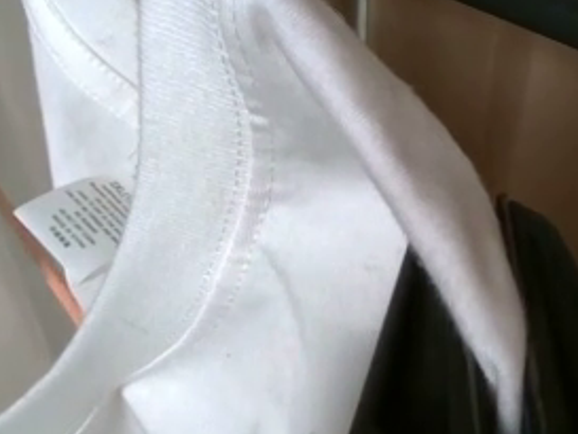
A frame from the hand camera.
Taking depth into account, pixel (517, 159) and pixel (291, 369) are 47.6 cm apart.
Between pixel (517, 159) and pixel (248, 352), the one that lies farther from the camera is pixel (517, 159).
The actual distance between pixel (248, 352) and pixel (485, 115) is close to 47.1 cm.
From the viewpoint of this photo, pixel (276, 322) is 16.3 cm away.
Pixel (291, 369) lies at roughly 16.1 cm from the camera.
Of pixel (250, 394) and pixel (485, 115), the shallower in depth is pixel (250, 394).
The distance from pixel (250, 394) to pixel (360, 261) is 4.8 cm.
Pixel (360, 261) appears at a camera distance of 14.8 cm.
